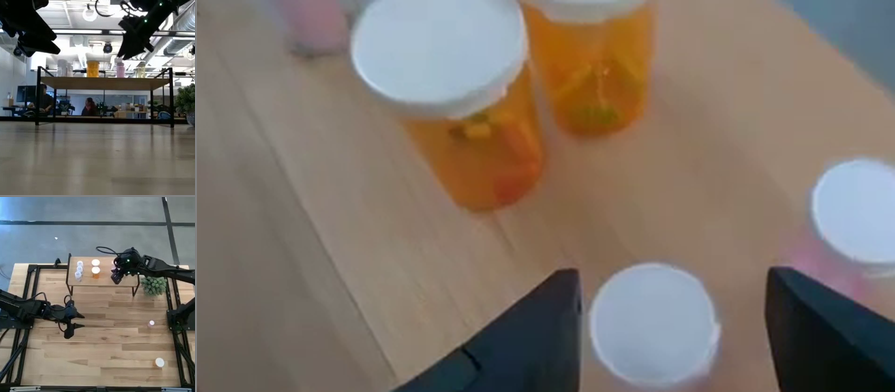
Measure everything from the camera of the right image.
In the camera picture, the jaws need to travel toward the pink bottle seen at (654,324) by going down.
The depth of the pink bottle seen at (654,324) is 13cm.
